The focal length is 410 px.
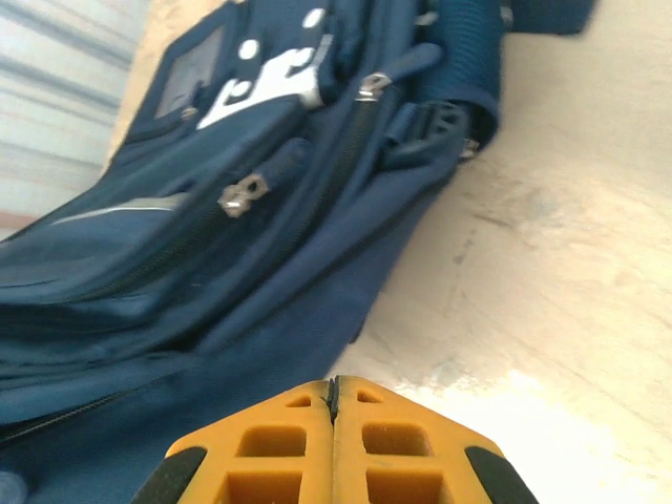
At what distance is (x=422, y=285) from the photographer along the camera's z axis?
0.287 metres

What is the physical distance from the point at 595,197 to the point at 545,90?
0.242 feet

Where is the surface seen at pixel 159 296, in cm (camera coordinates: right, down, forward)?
(-7.0, 1.8, 16.1)

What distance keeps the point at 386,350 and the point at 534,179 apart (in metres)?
0.152

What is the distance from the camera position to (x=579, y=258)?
0.754 feet

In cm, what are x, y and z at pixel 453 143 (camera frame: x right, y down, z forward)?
(5.1, -4.7, 18.0)

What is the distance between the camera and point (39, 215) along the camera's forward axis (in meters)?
0.650

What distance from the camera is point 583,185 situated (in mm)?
232

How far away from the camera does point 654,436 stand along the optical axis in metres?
0.202

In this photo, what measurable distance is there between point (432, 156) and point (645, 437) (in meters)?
0.178

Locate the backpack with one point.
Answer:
(211, 264)

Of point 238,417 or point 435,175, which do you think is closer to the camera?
point 238,417

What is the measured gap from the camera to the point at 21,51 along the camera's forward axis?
1.797ft

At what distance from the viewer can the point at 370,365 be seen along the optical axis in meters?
0.307

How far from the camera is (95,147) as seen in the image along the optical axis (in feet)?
2.166

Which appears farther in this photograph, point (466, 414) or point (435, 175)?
point (466, 414)

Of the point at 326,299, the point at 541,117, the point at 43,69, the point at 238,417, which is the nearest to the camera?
the point at 238,417

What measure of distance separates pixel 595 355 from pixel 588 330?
14 mm
